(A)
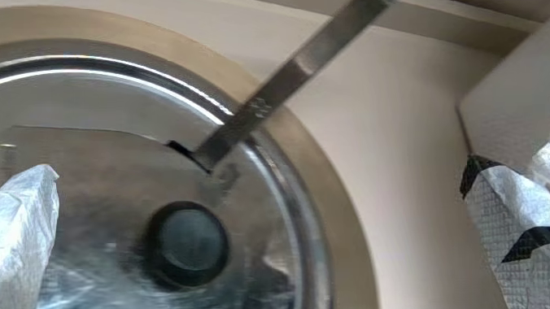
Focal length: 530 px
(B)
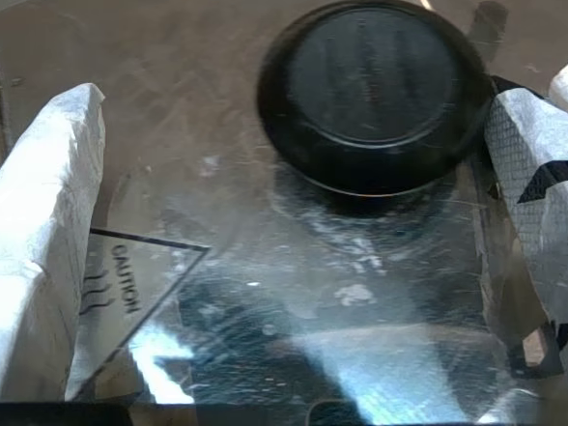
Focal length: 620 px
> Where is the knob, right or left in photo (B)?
right
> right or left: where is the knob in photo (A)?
left
